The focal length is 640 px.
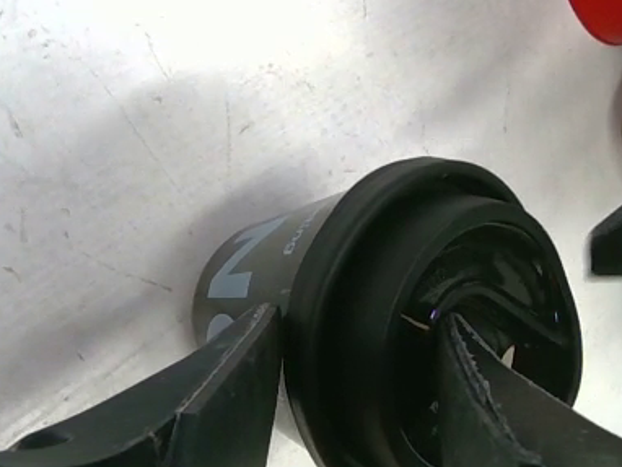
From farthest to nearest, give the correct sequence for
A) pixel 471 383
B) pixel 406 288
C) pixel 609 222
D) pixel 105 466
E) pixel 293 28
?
pixel 293 28 → pixel 609 222 → pixel 406 288 → pixel 471 383 → pixel 105 466

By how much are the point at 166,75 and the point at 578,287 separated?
256mm

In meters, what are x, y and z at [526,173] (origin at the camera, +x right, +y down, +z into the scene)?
(0.112, -0.031, 0.325)

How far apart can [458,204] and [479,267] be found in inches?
0.71

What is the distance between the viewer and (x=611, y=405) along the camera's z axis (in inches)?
14.77

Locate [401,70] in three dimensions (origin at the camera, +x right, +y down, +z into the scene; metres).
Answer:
(0.039, -0.070, 0.276)

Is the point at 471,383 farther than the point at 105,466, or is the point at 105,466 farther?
the point at 471,383

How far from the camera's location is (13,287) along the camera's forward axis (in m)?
0.193

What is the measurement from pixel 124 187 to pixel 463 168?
110 mm

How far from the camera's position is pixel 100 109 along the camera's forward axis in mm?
206

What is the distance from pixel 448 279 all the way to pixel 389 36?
0.516ft

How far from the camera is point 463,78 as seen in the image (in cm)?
29.8

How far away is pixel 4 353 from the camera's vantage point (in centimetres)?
19.1

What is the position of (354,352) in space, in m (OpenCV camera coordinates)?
(0.009, 0.025, 0.133)

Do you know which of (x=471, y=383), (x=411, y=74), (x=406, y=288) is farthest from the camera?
(x=411, y=74)

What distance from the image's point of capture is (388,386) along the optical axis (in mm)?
129

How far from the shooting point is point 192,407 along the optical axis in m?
0.088

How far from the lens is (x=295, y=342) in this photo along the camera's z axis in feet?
0.457

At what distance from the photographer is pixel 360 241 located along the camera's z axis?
14.0 centimetres

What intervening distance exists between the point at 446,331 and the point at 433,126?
0.177 meters

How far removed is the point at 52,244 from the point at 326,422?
0.350 feet

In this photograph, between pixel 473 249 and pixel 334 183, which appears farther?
pixel 334 183
